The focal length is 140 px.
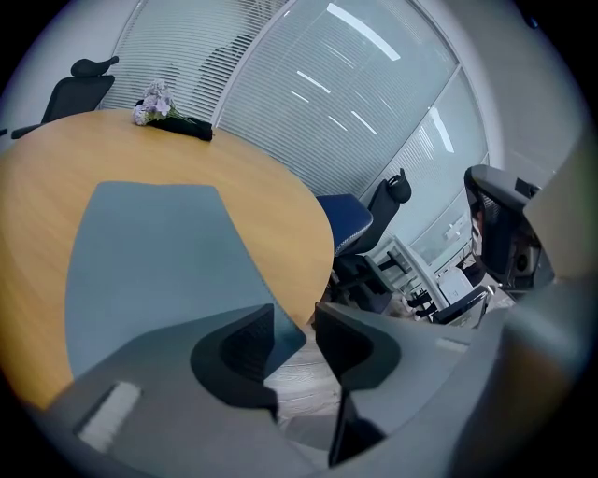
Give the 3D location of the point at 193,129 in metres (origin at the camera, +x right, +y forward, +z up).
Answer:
(-0.322, 0.330, 0.341)

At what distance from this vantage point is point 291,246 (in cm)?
21.5

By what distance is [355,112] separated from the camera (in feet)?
2.092

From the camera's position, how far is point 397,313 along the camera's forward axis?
1.637 metres

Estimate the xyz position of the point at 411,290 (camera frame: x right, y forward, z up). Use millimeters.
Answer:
(2147, 2024, -1025)

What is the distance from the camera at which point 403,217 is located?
3.859ft

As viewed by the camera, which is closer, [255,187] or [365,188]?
[255,187]

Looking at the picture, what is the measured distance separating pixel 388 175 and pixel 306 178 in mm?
636

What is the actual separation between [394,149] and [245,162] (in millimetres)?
1027

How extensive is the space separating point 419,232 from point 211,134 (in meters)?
2.051

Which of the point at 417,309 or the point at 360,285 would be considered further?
the point at 417,309

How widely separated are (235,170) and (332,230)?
0.472m

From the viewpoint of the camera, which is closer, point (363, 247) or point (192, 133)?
point (192, 133)

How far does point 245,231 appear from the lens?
0.595ft

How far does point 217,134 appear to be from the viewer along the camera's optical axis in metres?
0.492

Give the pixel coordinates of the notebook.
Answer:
[149, 262]

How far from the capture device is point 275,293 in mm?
139

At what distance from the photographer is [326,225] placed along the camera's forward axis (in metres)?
0.372
